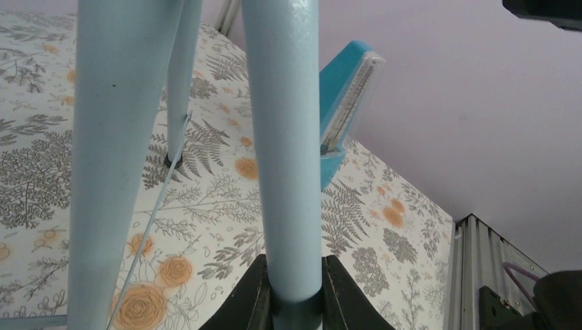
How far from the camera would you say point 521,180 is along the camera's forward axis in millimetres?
568

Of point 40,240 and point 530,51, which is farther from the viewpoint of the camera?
point 530,51

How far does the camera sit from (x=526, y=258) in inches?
23.66

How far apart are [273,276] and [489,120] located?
0.63 metres

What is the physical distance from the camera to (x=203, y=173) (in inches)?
14.19

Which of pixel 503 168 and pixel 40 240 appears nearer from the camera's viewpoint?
pixel 40 240

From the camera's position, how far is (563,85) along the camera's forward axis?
0.49 meters

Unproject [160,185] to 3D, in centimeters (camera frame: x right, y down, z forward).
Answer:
(-14.1, 2.3, 31.9)

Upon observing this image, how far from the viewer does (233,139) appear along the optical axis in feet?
1.42

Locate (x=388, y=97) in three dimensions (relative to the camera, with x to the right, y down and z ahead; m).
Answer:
(0.204, -0.141, 0.625)

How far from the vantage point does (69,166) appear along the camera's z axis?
11.22 inches

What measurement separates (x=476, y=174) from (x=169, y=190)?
0.58m

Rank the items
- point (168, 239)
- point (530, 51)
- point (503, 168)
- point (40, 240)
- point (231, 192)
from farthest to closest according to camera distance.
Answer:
1. point (503, 168)
2. point (530, 51)
3. point (231, 192)
4. point (168, 239)
5. point (40, 240)

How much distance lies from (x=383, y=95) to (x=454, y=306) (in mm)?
408

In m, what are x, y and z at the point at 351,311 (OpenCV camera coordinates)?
(0.012, 0.029, 0.059)

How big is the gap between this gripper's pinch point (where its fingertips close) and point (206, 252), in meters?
0.22

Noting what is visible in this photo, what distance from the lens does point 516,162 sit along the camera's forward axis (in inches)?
22.10

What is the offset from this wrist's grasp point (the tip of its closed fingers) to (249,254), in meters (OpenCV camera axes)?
(-0.046, 0.059, 0.215)

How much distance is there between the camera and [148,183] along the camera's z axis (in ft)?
1.03

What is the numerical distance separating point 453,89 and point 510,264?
345 millimetres

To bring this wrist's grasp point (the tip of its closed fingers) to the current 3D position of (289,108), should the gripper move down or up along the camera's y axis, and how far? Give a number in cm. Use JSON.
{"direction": "up", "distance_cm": 4.4}

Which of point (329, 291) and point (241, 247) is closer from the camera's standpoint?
point (329, 291)

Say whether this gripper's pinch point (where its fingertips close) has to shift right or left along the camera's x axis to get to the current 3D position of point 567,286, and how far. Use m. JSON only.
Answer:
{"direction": "right", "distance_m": 0.290}

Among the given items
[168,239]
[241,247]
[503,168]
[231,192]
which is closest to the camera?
[168,239]

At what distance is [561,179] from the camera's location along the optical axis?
0.54 meters

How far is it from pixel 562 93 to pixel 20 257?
2.421 feet

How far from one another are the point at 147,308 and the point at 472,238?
56.1cm
